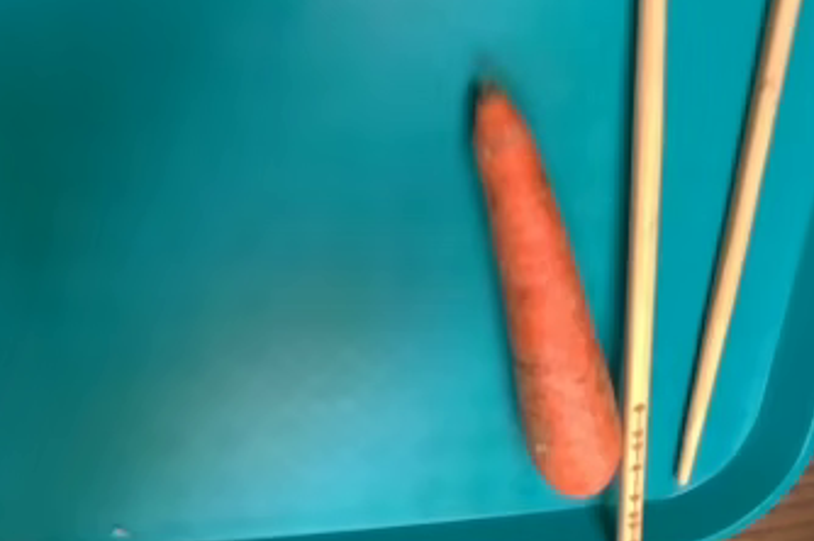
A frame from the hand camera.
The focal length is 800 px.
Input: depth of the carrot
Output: Looks like 224 mm.
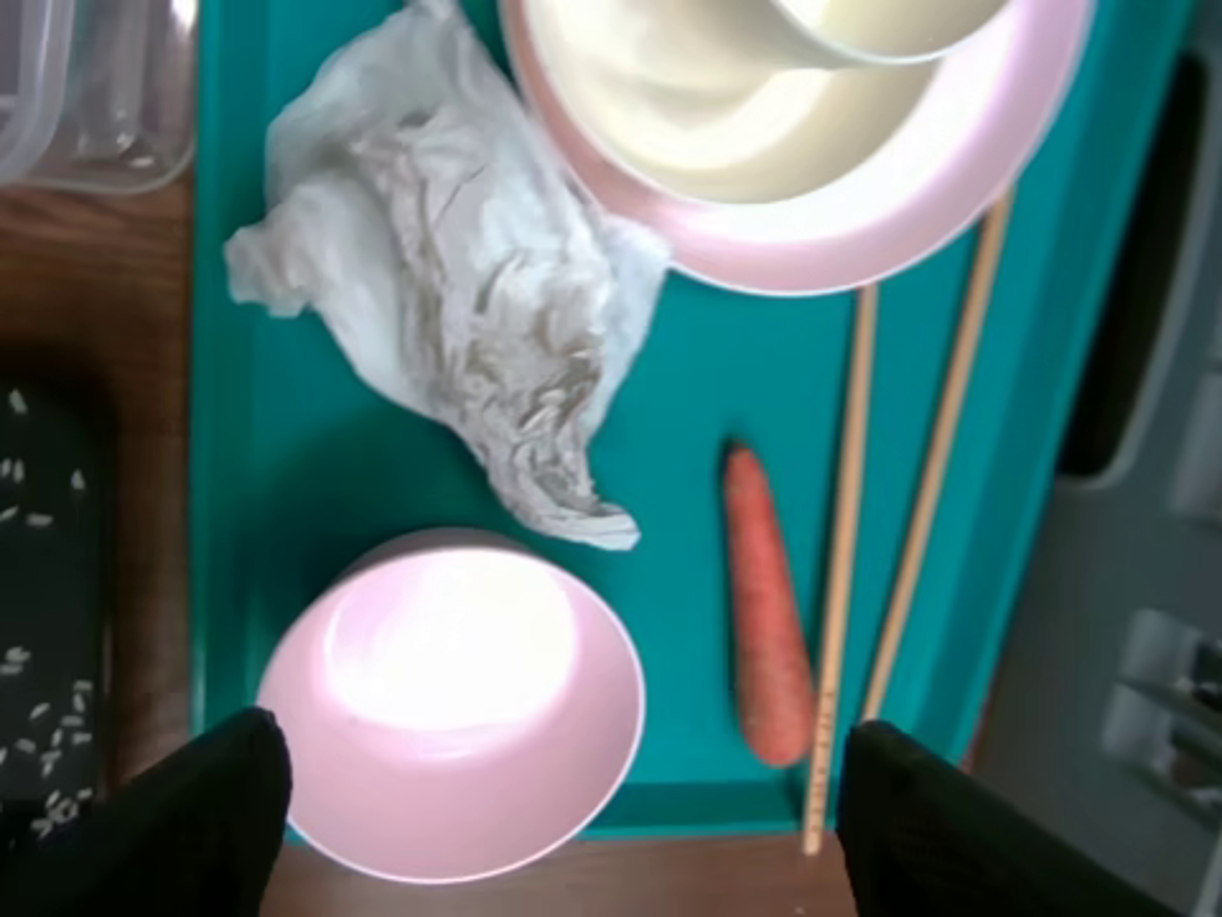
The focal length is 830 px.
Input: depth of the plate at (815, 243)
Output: Looks like 272 mm.
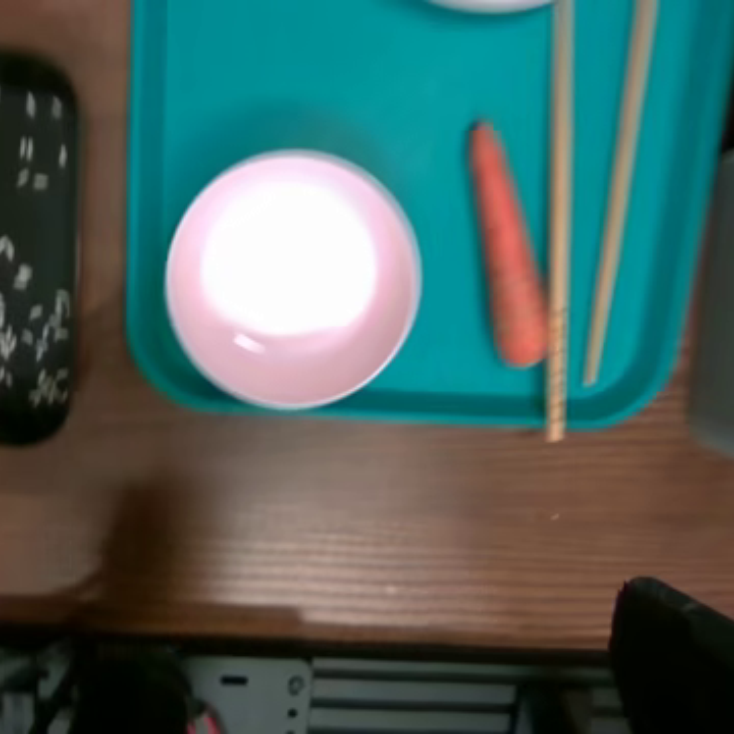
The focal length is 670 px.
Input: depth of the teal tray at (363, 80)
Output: Looks like 340 mm.
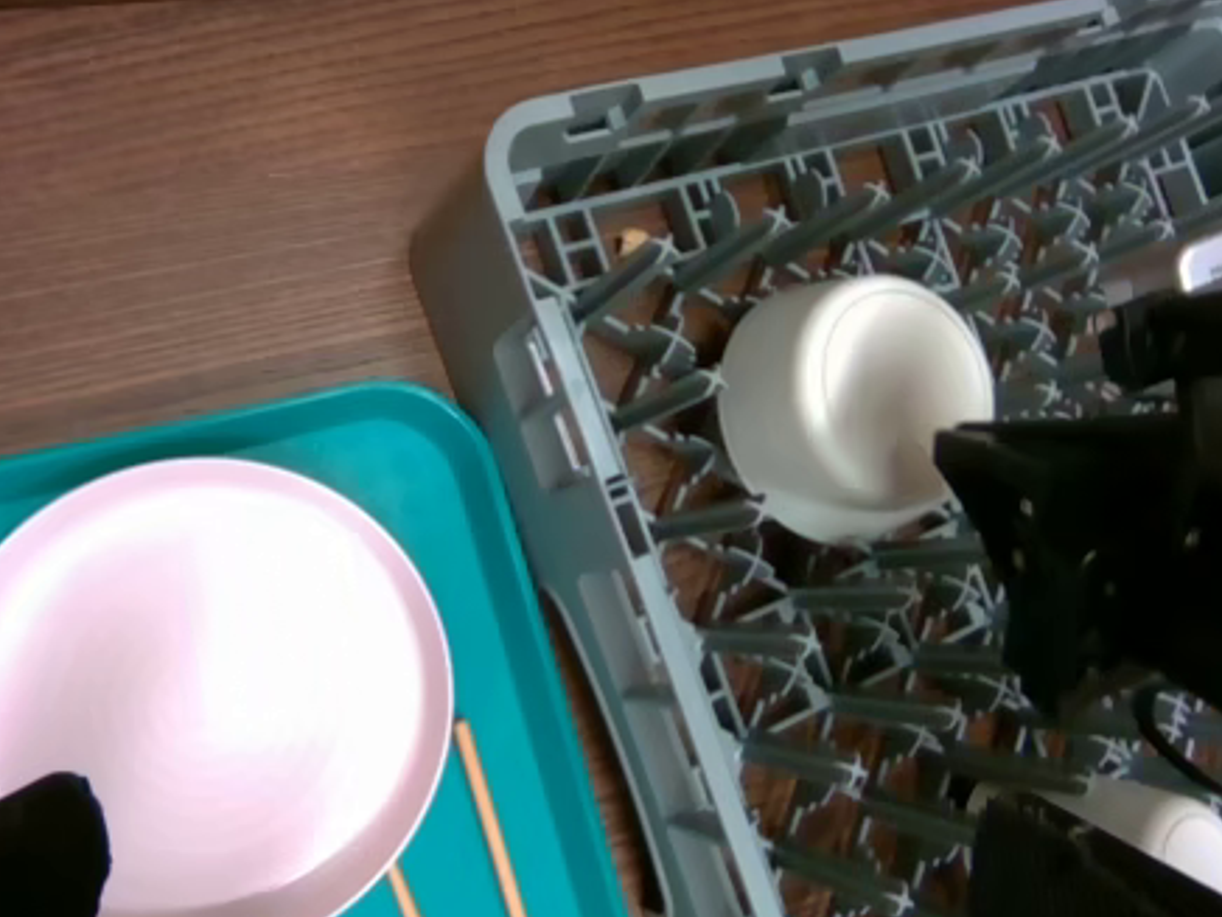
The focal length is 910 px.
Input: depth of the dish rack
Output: Looks like 429 mm.
